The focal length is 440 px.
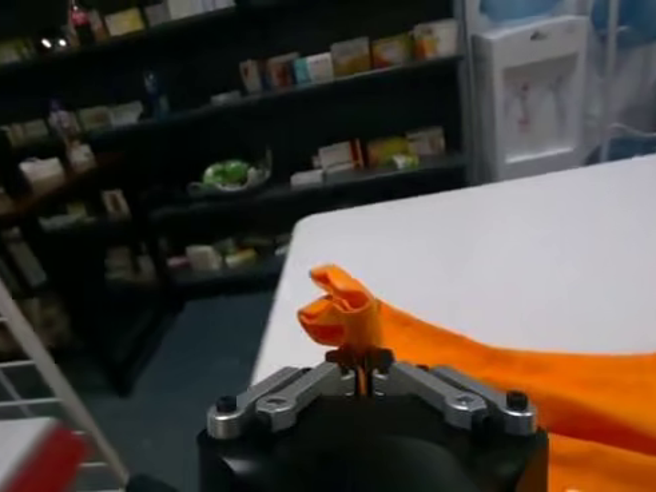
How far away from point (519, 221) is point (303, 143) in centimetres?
154.9

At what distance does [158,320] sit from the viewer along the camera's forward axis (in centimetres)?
204.8

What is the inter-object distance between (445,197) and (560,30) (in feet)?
3.66

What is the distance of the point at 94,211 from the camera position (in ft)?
6.98

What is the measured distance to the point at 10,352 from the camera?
1.82 metres

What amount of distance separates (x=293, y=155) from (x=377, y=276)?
5.214 feet

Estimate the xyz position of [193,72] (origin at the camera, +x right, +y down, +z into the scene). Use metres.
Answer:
(-0.579, -0.741, 1.892)

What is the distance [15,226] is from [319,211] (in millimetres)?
1180

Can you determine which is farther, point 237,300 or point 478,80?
point 237,300

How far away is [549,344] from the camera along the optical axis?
1.131ft

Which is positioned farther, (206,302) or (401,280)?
(206,302)

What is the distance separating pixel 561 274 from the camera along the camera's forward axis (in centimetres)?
41.7

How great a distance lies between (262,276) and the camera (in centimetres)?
222.7

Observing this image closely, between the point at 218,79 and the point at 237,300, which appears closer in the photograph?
the point at 218,79

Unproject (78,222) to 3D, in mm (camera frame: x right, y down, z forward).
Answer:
(-1164, -109, 2056)

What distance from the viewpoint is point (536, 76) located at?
1444 mm

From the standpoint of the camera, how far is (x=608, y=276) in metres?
0.40

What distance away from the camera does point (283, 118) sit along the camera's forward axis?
1.93m

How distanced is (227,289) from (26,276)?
898 mm

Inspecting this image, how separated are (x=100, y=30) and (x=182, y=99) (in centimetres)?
38.7

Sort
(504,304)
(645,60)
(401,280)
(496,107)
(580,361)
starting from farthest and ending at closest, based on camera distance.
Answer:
(645,60) > (496,107) > (401,280) > (504,304) > (580,361)

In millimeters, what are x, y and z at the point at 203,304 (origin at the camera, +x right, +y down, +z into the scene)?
(-601, 281, 2131)

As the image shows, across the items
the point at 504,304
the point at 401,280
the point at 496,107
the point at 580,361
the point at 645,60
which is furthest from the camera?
the point at 645,60
